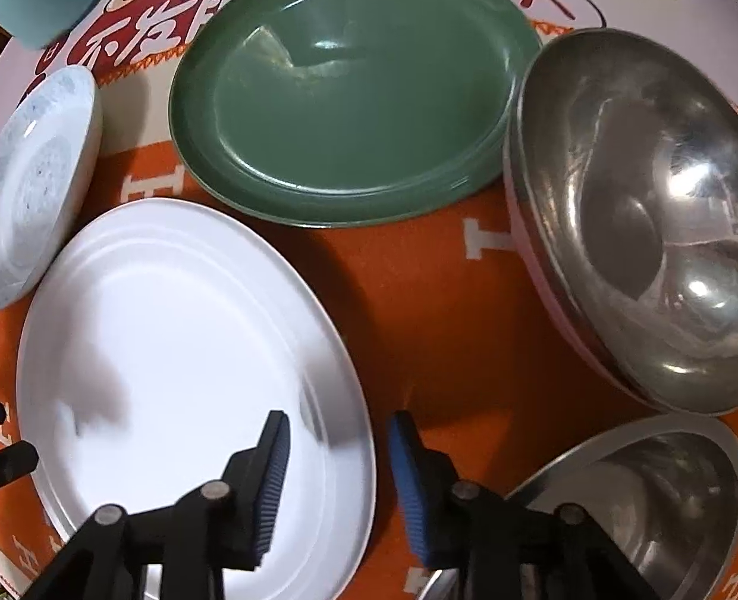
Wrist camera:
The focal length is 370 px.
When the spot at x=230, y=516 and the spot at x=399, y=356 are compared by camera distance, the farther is the spot at x=399, y=356.
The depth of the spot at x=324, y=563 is 0.12 metres.
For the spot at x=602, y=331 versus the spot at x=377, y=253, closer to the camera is the spot at x=602, y=331.
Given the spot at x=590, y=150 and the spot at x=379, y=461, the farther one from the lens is the spot at x=379, y=461.
